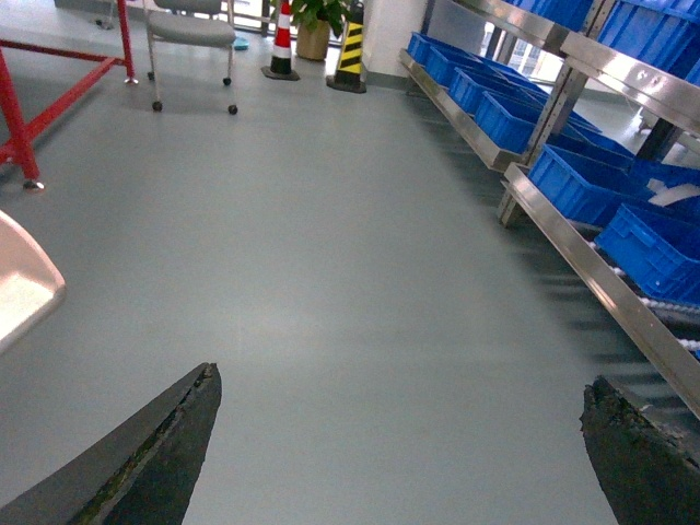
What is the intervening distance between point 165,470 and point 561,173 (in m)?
1.912

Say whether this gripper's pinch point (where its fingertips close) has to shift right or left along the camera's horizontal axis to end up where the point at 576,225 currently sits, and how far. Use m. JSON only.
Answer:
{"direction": "right", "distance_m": 0.843}

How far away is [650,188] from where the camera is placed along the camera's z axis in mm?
1927

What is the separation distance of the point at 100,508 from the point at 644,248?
1.716m

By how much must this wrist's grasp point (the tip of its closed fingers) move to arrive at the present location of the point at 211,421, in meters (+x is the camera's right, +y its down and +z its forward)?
(-0.040, 0.010, -0.006)

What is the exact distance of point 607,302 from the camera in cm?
144.7

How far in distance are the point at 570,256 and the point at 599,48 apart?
742mm

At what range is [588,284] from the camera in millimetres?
1523

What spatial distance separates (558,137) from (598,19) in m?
0.491

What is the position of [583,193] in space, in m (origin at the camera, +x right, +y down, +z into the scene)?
(0.851, -0.295, 1.629)

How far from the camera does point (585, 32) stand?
1.765 metres

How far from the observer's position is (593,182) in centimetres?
200.3

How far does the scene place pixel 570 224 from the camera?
5.373 ft

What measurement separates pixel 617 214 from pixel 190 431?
178.9cm

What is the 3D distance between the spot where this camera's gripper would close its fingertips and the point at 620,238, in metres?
1.717

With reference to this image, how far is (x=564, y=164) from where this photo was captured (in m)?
1.720

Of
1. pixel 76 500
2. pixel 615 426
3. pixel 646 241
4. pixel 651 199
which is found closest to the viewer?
pixel 76 500

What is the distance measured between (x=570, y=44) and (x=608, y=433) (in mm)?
1999

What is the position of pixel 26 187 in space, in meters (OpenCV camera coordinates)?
(-1.368, -0.351, 1.815)

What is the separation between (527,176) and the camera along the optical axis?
6.284ft

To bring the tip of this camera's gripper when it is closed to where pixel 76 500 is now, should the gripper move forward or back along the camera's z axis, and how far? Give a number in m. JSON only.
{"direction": "back", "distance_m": 0.040}

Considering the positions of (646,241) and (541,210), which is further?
(541,210)

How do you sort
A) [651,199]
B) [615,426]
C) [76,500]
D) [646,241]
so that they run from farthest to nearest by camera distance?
1. [651,199]
2. [646,241]
3. [615,426]
4. [76,500]

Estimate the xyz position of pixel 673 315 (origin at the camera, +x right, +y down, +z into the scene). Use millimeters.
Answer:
(987, 136, 1352)

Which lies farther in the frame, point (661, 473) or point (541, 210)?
point (541, 210)

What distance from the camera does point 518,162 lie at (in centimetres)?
215.8

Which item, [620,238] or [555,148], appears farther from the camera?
[555,148]
